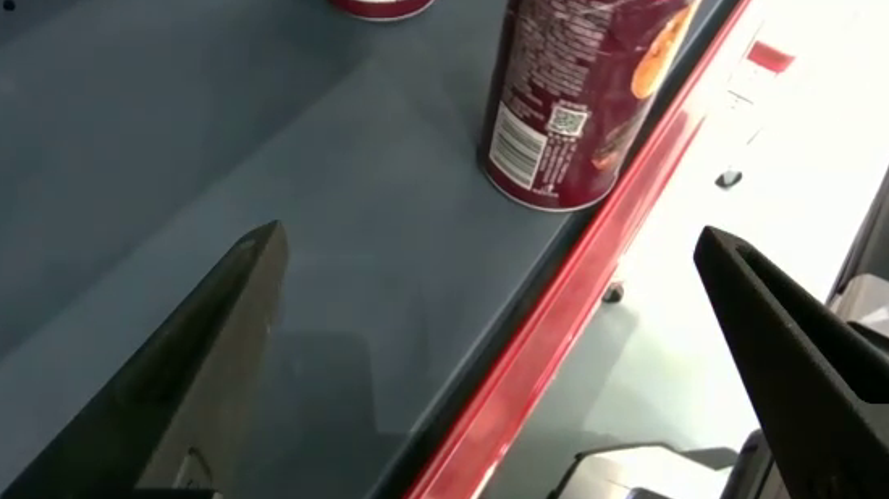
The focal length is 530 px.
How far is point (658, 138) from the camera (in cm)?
26.8
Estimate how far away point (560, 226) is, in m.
0.23
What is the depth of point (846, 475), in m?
0.08
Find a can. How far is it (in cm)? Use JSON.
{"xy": [597, 16], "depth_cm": 15.9}
